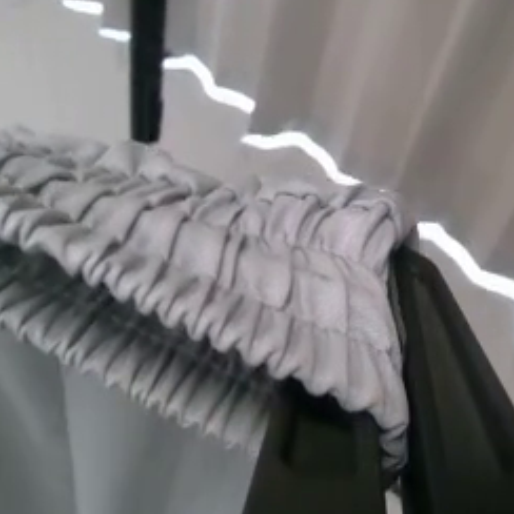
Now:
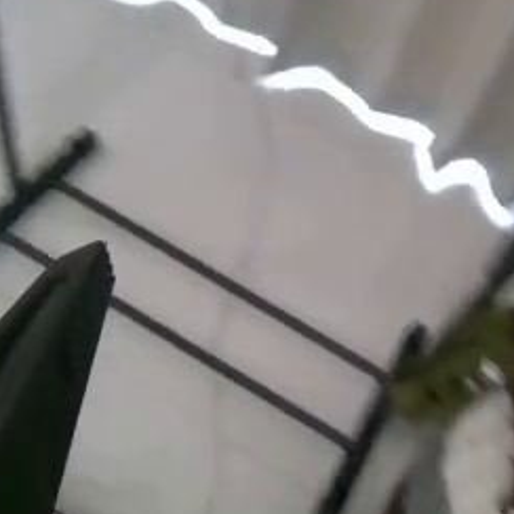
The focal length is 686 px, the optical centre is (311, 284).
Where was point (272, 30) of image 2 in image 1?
[391, 184]
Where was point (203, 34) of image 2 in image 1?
[322, 174]
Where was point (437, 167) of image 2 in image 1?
out of view
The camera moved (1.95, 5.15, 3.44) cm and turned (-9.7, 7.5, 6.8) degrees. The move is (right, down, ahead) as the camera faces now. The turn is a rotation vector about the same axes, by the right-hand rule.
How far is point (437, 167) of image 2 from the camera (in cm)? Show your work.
In image 1: out of view, so can't triangulate
Depth by eye ~ 147.6 cm
